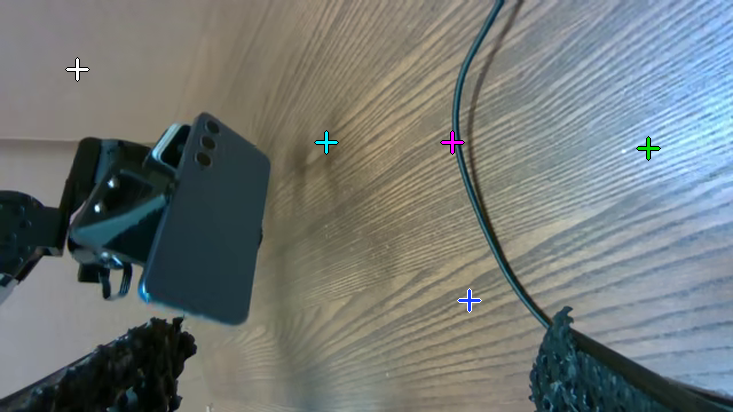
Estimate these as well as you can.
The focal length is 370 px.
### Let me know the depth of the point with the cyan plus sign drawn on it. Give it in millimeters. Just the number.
394

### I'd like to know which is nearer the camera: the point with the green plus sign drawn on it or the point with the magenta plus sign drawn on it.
point with the green plus sign drawn on it

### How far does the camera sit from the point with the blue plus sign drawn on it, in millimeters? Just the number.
270

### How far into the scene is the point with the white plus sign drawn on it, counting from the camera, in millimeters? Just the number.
688

